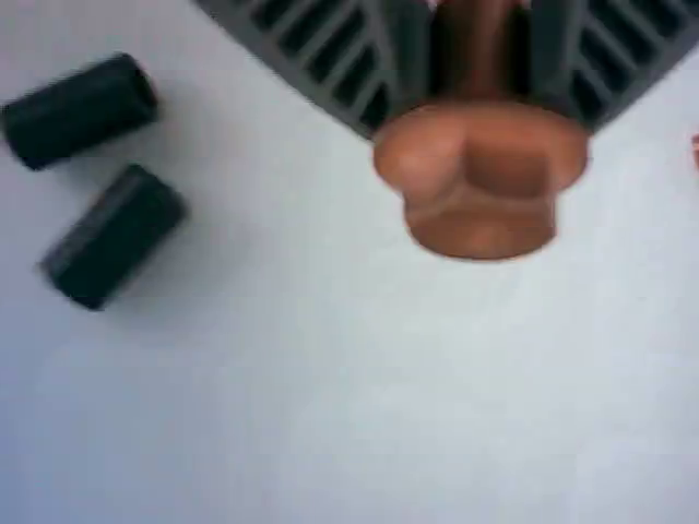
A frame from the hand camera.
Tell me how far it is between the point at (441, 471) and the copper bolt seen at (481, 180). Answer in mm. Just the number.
249
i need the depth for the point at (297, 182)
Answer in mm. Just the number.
254
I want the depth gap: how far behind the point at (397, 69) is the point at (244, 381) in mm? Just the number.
194
